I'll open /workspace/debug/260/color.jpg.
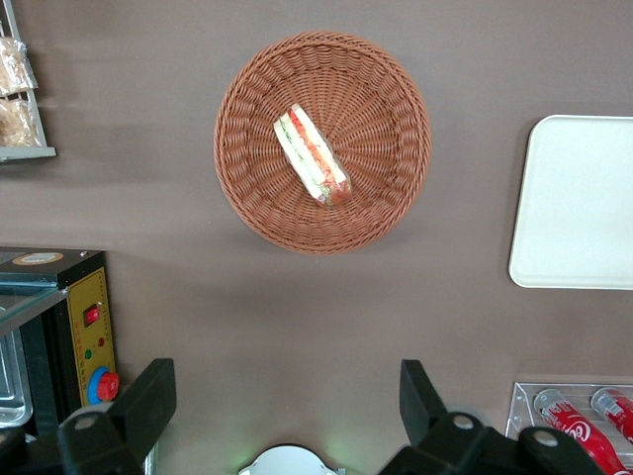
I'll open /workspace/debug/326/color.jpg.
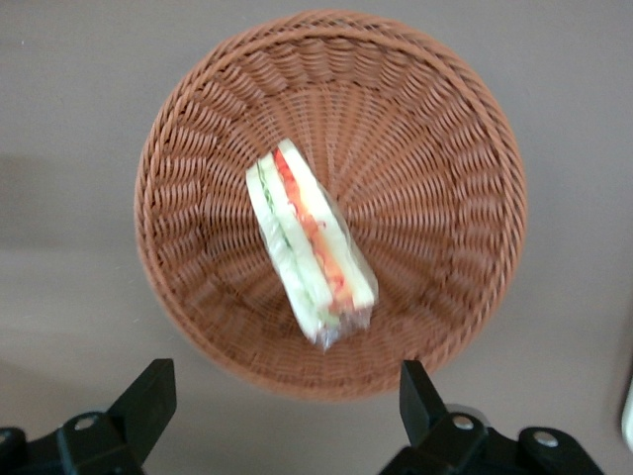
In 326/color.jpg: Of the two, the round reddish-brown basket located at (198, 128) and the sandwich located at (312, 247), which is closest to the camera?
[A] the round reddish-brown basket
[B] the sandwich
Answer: B
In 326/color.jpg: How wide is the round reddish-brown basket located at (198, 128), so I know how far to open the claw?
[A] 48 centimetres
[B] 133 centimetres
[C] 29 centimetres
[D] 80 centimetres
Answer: C
